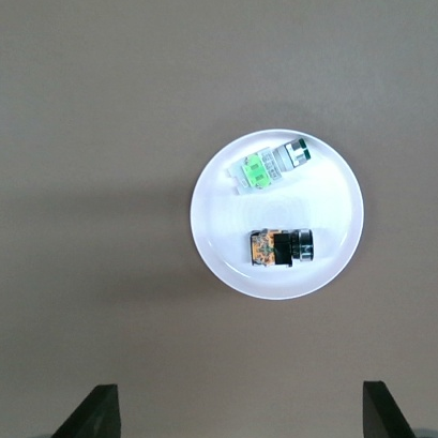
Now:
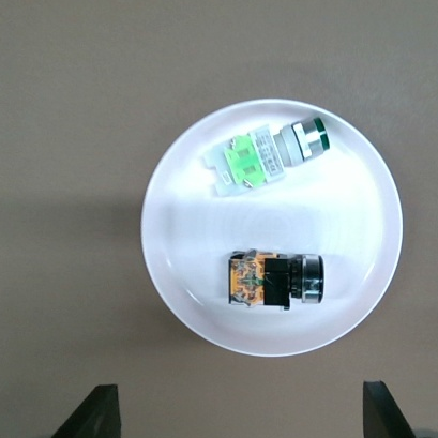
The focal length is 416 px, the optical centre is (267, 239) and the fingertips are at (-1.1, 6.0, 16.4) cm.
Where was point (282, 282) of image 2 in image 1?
[286, 249]
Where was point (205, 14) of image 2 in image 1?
[222, 74]
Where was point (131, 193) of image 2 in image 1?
[180, 197]
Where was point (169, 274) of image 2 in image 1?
[210, 249]
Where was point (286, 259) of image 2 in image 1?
[287, 233]
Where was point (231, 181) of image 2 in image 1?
[248, 185]
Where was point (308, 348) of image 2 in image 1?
[306, 292]
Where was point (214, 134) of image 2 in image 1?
[233, 154]
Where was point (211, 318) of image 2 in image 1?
[239, 276]
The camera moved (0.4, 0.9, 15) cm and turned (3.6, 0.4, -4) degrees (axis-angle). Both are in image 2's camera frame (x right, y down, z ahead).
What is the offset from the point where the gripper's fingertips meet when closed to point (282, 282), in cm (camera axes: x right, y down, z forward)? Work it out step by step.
Match in image 1: (286, 249)
Lens distortion: small
Without the rotation = (286, 249) rotated by (-3.6, -0.4, 4) degrees = (281, 276)
Parallax in y = 276 - 282 = -6 px, too small to triangulate
Depth: about 28.8 cm
Right of the camera = (x - centre x) * depth / focal length = (282 - 267) * 28.8 / 416 = 1.0 cm
Down from the camera = (y - centre y) * depth / focal length = (282 - 239) * 28.8 / 416 = 3.0 cm
From the fingertips = (right, down, depth) - fingertips = (1.0, 3.0, 28.8) - (-1.1, 6.0, 16.4) = (2.1, -3.0, 12.4) cm
If I closed now, would that point be between the fingertips? no
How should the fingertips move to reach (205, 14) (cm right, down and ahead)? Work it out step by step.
Match in image 1: (222, 74)
Lens distortion: small
Without the rotation = (222, 74) rotated by (-3.6, -0.4, 4) degrees = (231, 101)
Parallax in y = 101 - 14 = 87 px
Pixels from centre = 101 - 239 = -138 px
Depth = (focal length * move down - pixels from centre * move ahead) / parallax = (416 * 0.9 - (-138) * 15) / 87 = (374.4 - (-2070)) / 87 = 2444.4 / 87 = 28.1 cm
Right of the camera: about -4.3 cm
Down from the camera: about -15.4 cm
From the fingertips = (right, down, depth) - fingertips = (-4.3, -15.4, 28.1) - (-1.1, 6.0, 16.4) = (-3.2, -21.4, 11.7) cm
If I closed now, would that point be between the fingertips? no
